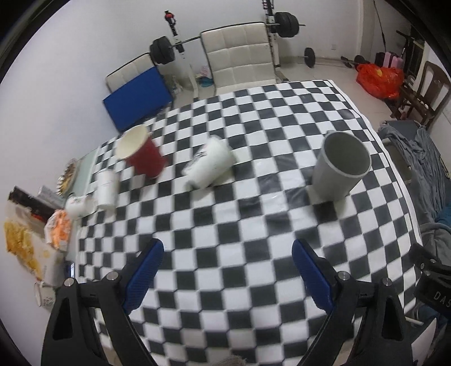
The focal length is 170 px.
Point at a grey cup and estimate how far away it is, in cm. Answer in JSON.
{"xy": [343, 162], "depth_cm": 24.5}
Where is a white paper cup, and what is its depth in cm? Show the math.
Pixel: (213, 158)
Edges: (189, 183), (227, 145)
Size in the image = √((227 - 189)² + (183 - 145)²) = 54 px
Actual size ≈ 9.3 cm
Distance = focal length × actual size / size in the image = 170 × 9.3 / 54 = 29.3 cm
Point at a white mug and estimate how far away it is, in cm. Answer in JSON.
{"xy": [82, 206], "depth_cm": 34.7}
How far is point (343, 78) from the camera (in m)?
1.45
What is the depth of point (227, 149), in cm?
29.1
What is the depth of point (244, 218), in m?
0.30
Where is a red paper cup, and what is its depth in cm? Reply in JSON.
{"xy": [135, 147], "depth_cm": 28.7}
